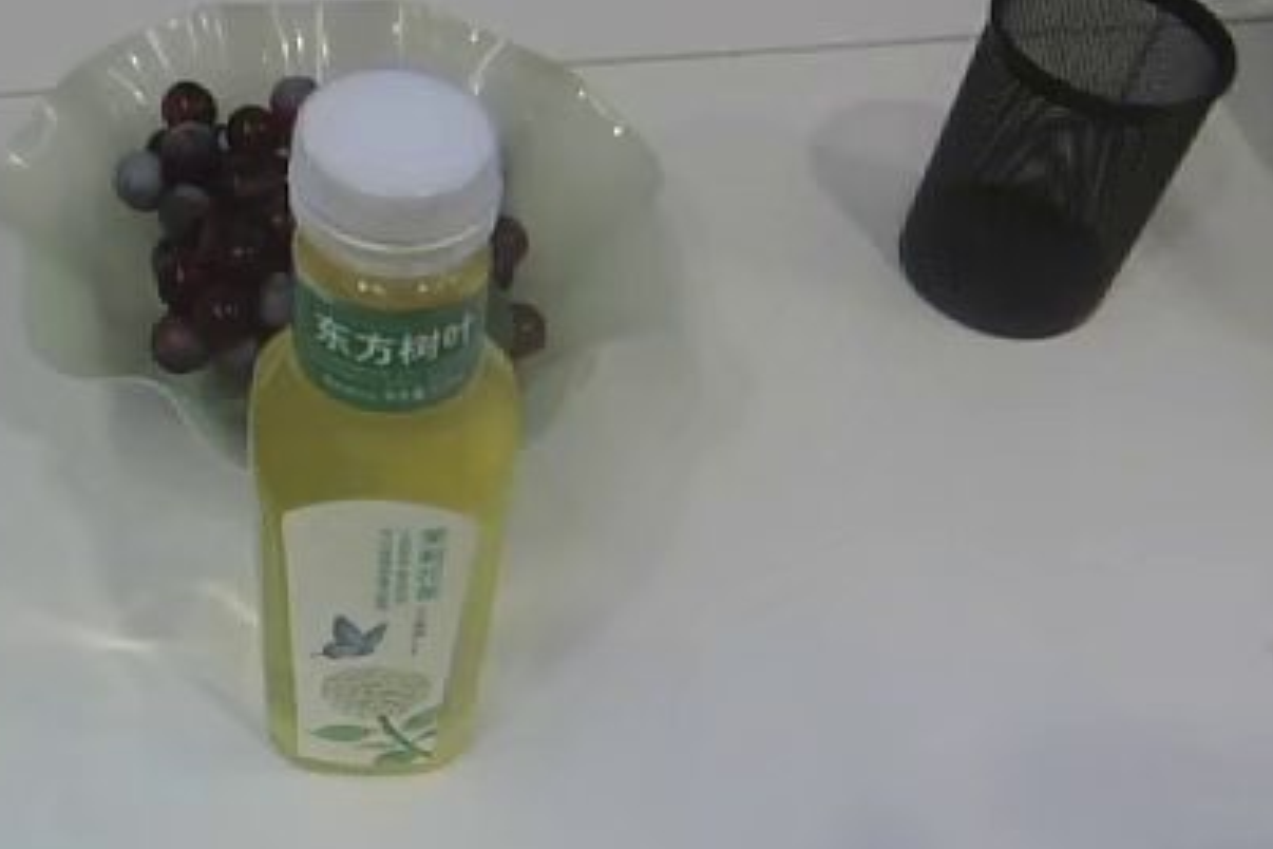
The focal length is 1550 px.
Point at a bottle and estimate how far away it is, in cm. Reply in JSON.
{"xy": [381, 429], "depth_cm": 33.4}
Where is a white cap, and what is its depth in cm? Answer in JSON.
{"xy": [397, 147], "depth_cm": 29.3}
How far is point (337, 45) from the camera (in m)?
0.564
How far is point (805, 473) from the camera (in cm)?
52.9
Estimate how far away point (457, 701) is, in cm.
42.2
